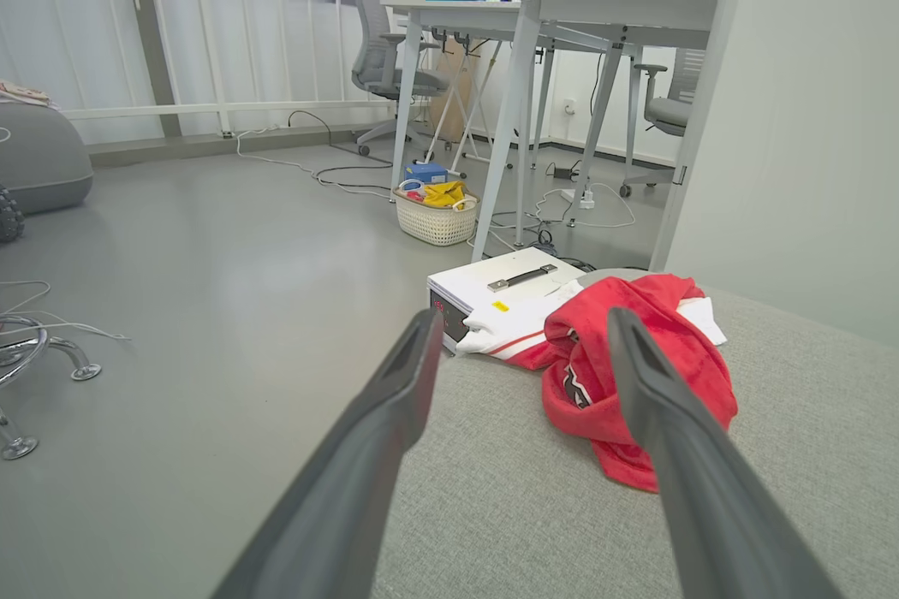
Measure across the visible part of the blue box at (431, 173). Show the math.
Physical size ≈ 16.2 cm
Opposite edges: (404, 173), (447, 173)
Size in the image = 447 - 404 = 43 px
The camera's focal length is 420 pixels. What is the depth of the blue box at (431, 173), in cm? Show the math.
Distance = focal length · physical size / size in the image = 420 · 16.2 / 43 = 158.2 cm
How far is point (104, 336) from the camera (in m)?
0.918
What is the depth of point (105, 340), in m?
0.907
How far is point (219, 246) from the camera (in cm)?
137.2
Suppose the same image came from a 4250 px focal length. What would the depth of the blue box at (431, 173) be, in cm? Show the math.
Distance = focal length · physical size / size in the image = 4250 · 16.2 / 43 = 1601.2 cm
